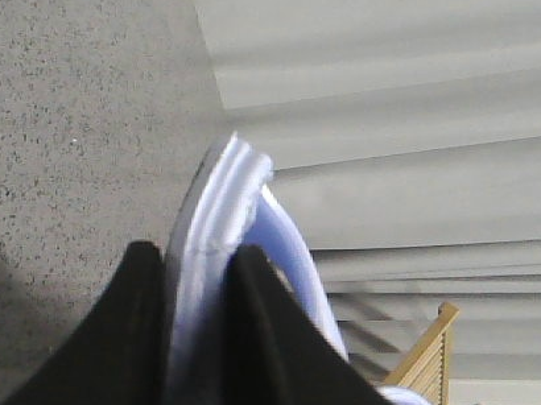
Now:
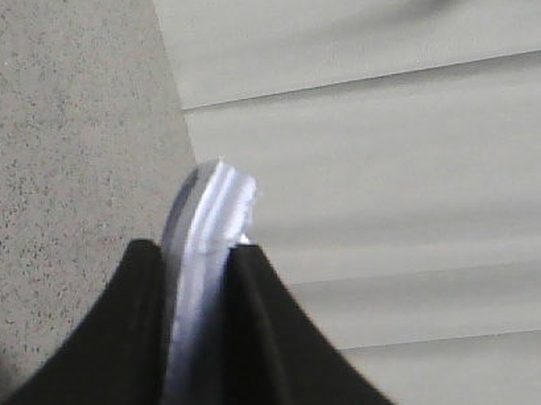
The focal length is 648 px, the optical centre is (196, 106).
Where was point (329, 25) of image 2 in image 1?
out of view
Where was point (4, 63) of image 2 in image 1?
out of view
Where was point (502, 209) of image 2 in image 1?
[497, 16]
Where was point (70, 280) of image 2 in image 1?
[66, 77]
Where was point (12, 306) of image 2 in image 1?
[9, 94]
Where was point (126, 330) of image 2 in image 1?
on the gripper
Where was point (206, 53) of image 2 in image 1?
out of view
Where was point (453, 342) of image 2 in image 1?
[439, 150]
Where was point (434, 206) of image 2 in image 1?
[430, 17]
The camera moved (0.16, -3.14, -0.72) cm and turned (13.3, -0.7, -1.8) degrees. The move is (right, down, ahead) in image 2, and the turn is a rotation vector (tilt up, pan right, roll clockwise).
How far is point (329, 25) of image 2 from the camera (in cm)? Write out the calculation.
Match in image 1: out of view, so can't triangulate
Depth by eye ≈ 58.1 cm
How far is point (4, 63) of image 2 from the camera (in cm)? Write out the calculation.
Match in image 1: out of view, so can't triangulate
Depth by eye ≈ 32.1 cm
